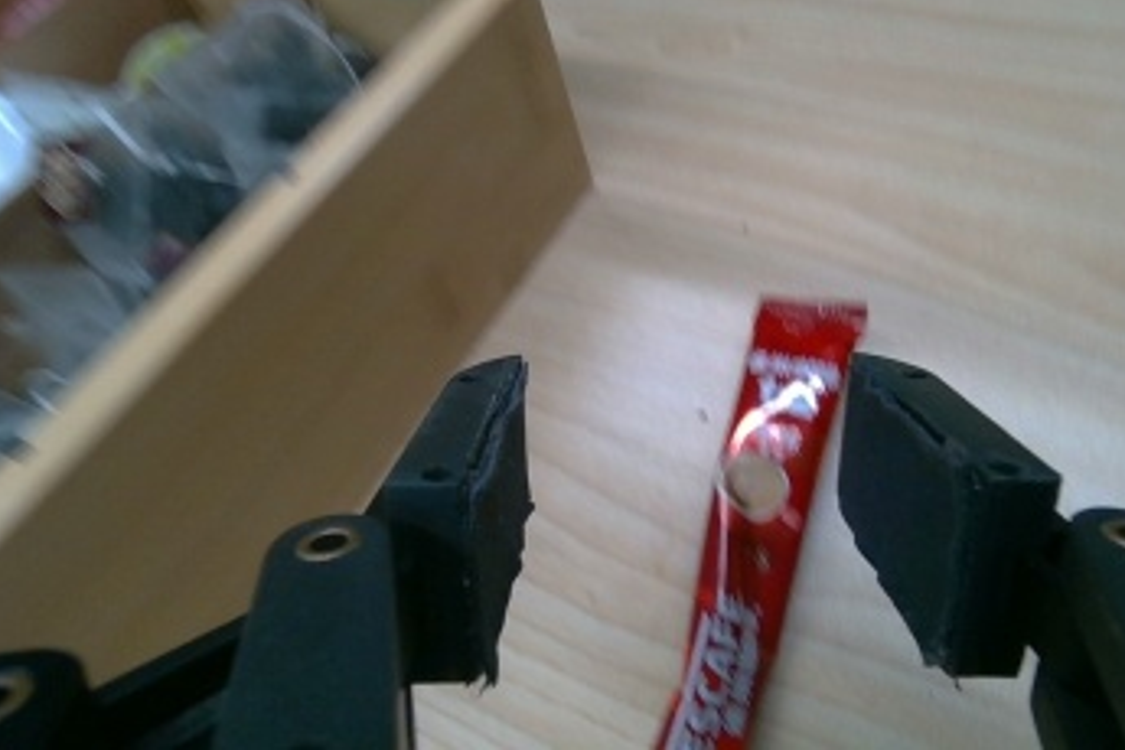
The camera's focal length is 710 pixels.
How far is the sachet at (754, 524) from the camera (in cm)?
15.6
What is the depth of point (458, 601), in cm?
7.2
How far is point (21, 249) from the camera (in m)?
0.165
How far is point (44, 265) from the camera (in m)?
0.169
